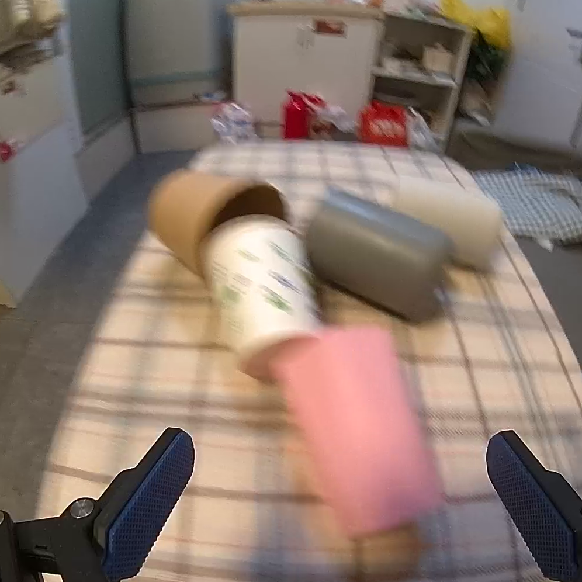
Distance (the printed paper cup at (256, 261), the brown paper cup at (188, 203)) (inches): 3.1
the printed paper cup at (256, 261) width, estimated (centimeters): 5.6
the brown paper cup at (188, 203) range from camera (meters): 0.227
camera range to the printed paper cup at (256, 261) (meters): 0.206
